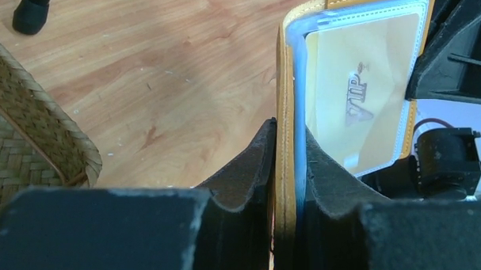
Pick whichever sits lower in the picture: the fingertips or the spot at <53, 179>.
In the picture, the spot at <53, 179> appears lower than the fingertips.

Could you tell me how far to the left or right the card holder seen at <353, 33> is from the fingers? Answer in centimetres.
3 centimetres right.

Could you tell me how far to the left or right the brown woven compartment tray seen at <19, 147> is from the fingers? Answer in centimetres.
17 centimetres left.

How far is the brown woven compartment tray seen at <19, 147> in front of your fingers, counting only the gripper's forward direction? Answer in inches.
Approximately 1 inch.

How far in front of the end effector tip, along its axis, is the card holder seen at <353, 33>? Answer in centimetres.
Approximately 2 centimetres.

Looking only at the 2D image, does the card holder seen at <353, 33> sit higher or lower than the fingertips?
In the 2D image, the card holder seen at <353, 33> appears higher than the fingertips.

